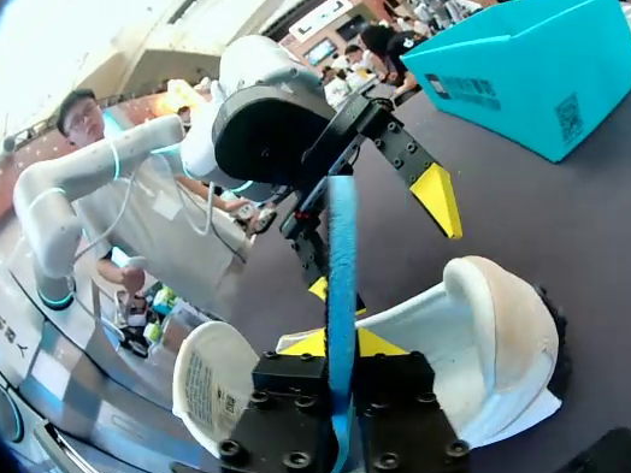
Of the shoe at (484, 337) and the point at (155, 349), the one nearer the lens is the shoe at (484, 337).
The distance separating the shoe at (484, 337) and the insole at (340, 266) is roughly 0.05m.
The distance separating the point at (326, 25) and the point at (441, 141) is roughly 7.19m.
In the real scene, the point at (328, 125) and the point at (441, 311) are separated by 0.14m, point to point.
